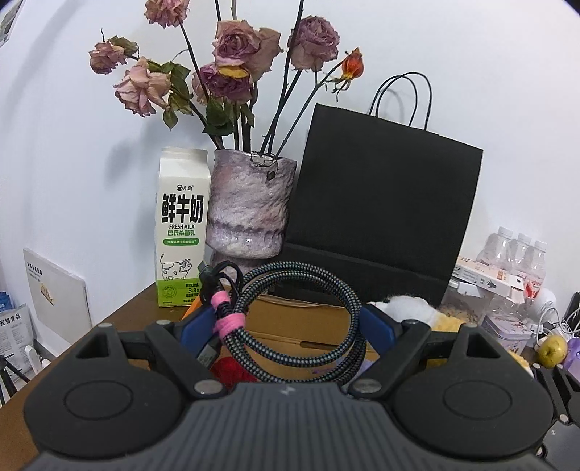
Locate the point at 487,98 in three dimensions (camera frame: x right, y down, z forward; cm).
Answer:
(38.1, -27.6, 35.9)

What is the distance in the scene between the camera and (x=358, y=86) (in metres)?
0.403

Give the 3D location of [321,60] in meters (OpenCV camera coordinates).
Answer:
(0.038, -0.206, 0.256)

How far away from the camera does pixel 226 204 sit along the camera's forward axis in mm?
362

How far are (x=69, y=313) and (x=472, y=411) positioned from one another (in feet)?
3.297

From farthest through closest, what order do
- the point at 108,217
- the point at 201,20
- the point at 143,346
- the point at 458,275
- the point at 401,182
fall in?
the point at 108,217
the point at 201,20
the point at 458,275
the point at 401,182
the point at 143,346

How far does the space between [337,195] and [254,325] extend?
8.14 inches

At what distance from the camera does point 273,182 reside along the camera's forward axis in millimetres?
360

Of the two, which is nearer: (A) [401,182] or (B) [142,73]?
(B) [142,73]

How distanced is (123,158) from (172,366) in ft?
1.949

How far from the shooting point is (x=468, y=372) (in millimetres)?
56

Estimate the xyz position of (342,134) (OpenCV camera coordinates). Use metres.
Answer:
(0.072, -0.142, 0.335)

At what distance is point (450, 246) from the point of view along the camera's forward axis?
33.3cm

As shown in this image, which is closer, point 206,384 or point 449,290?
point 206,384

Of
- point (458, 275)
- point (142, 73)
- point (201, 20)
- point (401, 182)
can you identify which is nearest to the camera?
point (142, 73)

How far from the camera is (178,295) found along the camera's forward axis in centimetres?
37.8

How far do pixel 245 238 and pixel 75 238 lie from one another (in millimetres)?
577

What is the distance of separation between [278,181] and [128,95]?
0.747 ft

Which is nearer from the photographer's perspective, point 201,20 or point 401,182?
point 401,182

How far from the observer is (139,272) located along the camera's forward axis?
1.867 feet

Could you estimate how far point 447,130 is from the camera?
395mm

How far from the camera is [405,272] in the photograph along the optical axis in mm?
358

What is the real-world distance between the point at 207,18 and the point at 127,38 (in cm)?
22.7
